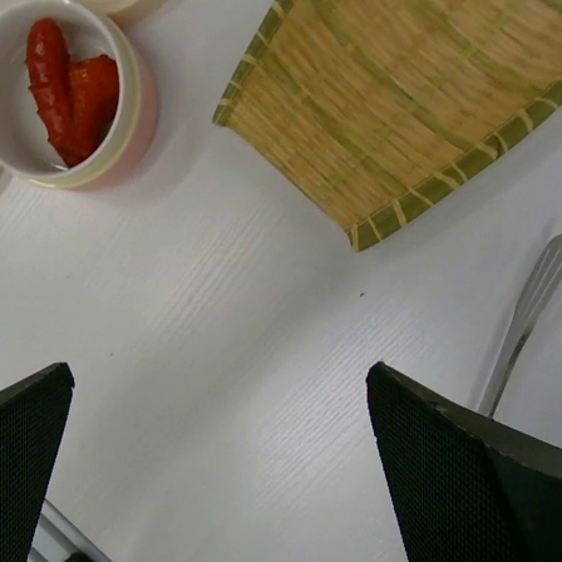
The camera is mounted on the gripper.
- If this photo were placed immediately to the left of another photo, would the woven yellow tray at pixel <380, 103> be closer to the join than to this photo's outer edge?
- yes
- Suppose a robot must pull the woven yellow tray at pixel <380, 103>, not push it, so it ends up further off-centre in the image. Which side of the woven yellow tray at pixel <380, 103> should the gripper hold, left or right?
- right
